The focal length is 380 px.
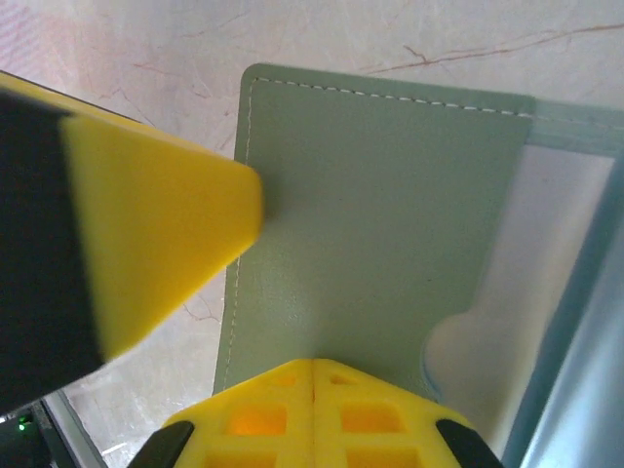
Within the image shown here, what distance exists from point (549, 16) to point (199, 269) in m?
0.081

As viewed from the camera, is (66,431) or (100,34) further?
(66,431)

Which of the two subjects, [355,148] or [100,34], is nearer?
[355,148]

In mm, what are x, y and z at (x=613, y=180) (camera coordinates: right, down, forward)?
(55, -10, 68)

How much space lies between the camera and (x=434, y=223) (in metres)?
0.082

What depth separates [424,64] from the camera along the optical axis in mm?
90

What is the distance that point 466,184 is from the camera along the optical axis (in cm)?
7.8

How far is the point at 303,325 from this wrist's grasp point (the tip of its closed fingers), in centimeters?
1.3

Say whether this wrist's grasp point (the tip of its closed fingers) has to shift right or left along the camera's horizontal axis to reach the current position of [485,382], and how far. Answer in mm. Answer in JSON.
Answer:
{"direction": "right", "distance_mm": 39}

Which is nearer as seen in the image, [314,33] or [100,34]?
[314,33]

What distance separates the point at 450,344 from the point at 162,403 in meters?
0.161

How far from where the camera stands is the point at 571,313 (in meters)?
0.074

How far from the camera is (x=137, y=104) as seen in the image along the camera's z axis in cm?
18.5

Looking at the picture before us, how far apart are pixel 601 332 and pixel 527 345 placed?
0.013 m

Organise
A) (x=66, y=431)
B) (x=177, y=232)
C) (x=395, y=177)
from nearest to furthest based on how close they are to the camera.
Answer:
(x=177, y=232), (x=395, y=177), (x=66, y=431)

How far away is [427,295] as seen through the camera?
3.37 inches

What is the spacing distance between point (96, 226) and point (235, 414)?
0.136 ft

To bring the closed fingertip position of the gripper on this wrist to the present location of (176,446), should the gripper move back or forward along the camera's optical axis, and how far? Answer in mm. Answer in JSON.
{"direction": "back", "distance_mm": 35}

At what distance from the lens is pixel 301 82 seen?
87mm

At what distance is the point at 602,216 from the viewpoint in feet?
0.229

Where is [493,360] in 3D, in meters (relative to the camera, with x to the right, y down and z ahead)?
(0.041, 0.028, 0.084)

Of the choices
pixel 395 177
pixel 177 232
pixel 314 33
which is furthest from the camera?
pixel 314 33

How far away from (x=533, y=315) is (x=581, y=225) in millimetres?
20

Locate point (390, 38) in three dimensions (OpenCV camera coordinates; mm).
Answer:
(21, -49, 95)

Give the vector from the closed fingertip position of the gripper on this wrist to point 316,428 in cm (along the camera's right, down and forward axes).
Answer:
(0.0, -0.4, -3.1)

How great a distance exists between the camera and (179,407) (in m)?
0.180

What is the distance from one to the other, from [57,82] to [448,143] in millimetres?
282
